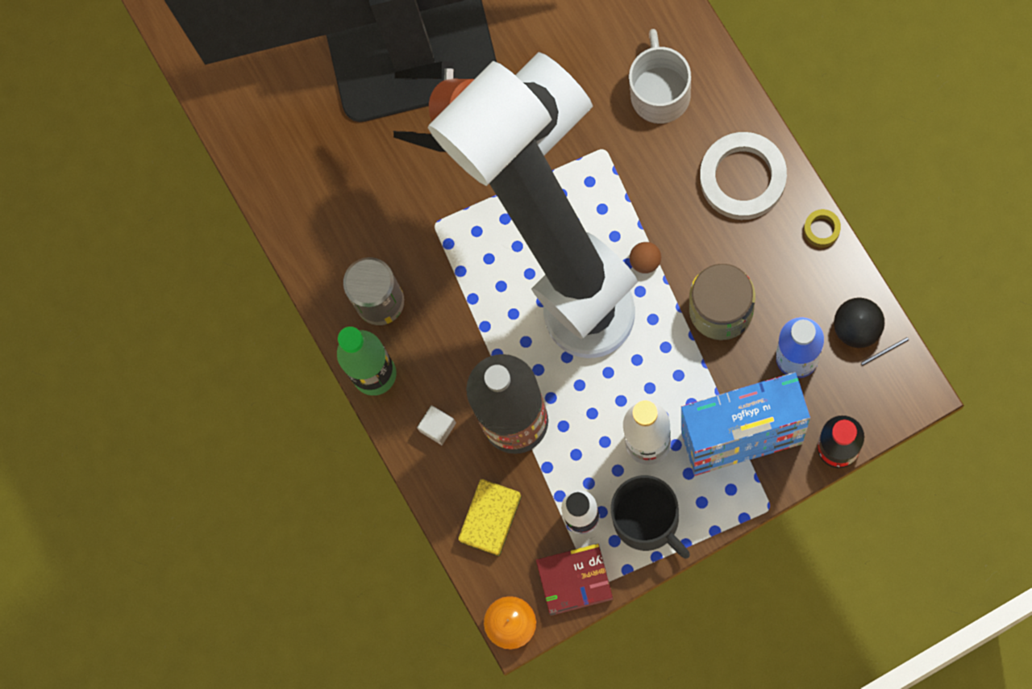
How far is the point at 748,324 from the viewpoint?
10.203ft

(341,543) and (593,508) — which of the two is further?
(341,543)

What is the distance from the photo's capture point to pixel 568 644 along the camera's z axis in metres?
3.923

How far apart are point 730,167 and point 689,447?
0.419 meters

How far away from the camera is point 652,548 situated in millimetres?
3052

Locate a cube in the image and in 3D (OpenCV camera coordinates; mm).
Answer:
[436, 425], at (-105, 107, 3092)

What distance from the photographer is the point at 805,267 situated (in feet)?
10.286

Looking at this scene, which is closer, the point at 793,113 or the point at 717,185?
the point at 717,185

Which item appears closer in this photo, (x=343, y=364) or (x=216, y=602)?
(x=343, y=364)

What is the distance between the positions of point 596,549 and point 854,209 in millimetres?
1203

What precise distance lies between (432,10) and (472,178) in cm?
24.4

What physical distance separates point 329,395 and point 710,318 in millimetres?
1165

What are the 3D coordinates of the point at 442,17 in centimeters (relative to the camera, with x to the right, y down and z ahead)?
(-10.1, -45.0, 323.2)

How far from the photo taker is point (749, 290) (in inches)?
119.45

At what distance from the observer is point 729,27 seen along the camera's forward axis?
162.16 inches

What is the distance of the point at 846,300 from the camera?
3083 millimetres

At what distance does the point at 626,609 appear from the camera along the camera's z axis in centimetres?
392.8

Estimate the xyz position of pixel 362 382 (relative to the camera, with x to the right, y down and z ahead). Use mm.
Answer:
(-200, 50, 3053)
